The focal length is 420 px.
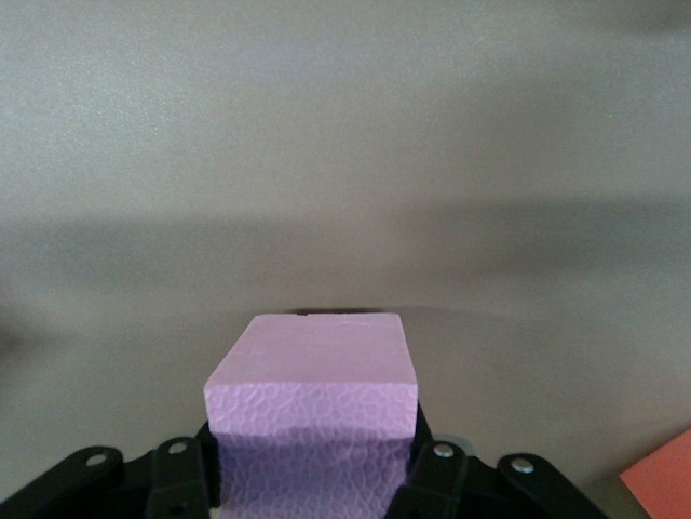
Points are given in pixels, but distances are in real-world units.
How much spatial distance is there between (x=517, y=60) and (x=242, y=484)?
177 millimetres

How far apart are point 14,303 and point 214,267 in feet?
0.308

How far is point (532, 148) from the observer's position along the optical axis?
0.558 feet

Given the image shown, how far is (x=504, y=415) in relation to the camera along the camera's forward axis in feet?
0.664

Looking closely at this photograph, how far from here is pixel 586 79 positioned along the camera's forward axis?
0.535ft

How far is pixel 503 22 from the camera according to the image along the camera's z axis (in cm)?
15.8

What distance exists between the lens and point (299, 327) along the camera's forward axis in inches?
6.12

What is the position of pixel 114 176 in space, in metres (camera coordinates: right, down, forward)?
(-0.097, -0.036, 0.173)

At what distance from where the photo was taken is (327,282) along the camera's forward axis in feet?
0.606

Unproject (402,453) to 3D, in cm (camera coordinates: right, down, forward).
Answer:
(1.5, 5.3, 11.7)

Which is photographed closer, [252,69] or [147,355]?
[252,69]

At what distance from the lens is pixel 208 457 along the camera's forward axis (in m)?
0.119

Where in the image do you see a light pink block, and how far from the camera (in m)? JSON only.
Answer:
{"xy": [314, 368], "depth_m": 0.122}

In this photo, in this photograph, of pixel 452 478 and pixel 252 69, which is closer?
pixel 452 478

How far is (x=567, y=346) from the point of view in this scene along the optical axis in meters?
0.192

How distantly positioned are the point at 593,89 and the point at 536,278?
7.9 centimetres

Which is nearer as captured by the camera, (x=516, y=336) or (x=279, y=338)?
(x=279, y=338)

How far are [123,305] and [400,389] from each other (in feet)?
0.454
